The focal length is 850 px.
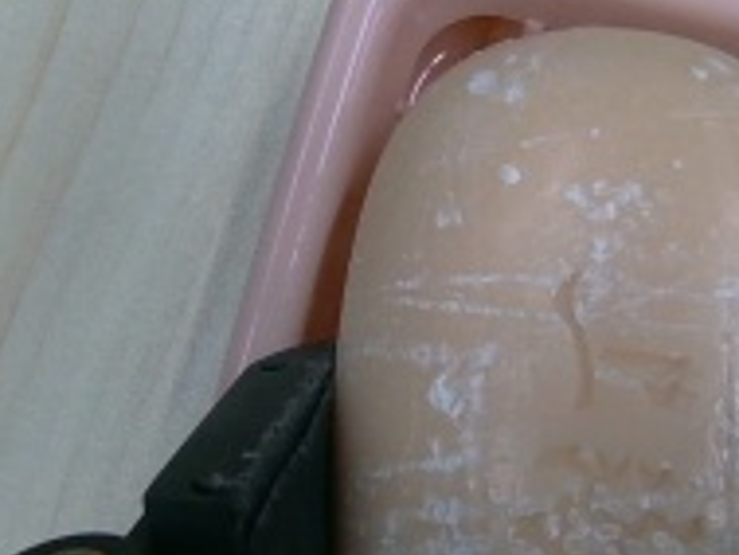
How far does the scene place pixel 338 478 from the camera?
0.083 meters

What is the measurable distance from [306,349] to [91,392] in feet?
0.175

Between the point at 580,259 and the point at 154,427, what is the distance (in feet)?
0.289

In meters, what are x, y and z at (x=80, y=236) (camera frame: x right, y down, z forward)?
(-0.045, -0.006, 0.146)

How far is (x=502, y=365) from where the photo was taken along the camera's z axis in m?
0.074

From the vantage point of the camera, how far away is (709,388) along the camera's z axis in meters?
0.070

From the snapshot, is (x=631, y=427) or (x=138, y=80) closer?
(x=631, y=427)

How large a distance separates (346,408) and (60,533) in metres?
0.079

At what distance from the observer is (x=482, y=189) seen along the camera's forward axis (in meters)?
0.080

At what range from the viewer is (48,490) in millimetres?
142

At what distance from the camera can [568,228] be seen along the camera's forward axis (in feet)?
0.248

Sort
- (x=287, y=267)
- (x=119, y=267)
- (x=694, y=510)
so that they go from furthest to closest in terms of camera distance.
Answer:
1. (x=119, y=267)
2. (x=287, y=267)
3. (x=694, y=510)

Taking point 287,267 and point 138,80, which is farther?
point 138,80

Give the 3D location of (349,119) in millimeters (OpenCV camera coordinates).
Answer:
(-2, -20, 112)

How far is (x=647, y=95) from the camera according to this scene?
0.080 m

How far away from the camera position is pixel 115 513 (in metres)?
0.140

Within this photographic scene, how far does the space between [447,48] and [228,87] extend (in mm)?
41

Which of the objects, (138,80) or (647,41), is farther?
(138,80)

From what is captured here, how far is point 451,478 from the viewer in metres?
0.074

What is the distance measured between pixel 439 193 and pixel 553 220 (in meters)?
0.012

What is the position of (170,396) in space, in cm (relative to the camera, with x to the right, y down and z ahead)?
(-3.1, 1.9, 14.1)

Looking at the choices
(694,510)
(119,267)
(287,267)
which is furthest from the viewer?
(119,267)

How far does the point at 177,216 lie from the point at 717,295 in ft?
0.312
